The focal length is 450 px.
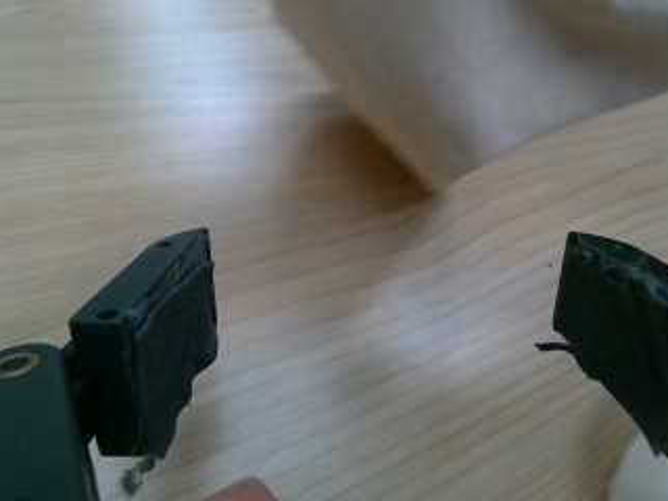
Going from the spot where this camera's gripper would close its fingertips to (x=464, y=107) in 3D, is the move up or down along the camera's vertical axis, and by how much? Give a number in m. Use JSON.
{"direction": "up", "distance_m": 0.050}

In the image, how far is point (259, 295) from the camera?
135 mm

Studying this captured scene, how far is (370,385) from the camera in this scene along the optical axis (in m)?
0.124

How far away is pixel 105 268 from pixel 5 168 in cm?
5.2

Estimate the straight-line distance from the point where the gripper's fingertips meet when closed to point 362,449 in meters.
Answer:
0.043

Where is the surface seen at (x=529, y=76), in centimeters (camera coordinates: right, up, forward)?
(5.6, 5.0, 12.9)

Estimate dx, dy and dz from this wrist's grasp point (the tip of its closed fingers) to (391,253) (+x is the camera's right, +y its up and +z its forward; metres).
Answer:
(0.008, 0.006, 0.041)

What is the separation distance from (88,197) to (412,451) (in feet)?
0.403

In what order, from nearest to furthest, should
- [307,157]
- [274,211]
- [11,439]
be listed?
[11,439] < [274,211] < [307,157]

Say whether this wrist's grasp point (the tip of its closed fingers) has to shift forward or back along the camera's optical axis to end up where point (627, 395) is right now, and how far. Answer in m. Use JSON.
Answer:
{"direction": "back", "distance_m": 0.035}

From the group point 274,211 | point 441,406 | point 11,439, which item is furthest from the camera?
point 274,211

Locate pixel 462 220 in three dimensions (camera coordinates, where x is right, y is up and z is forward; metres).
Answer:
(0.049, 0.012, 0.172)

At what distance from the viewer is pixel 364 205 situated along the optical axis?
16.6cm

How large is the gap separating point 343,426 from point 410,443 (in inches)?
0.71

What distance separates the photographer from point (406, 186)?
177mm

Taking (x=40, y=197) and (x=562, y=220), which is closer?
(x=40, y=197)

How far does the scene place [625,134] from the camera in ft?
0.774

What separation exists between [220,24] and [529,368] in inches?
8.12

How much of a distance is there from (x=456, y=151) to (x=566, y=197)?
78mm

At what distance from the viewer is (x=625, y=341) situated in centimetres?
7.8

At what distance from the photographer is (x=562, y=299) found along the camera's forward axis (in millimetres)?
96

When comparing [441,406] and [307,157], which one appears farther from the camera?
[307,157]

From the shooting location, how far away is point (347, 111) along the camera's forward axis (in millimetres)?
199

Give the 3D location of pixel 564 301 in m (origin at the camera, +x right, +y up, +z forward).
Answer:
(0.049, -0.011, 0.095)

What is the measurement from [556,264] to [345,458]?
0.353 feet

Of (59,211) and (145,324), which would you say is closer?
(145,324)

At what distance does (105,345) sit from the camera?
0.063m
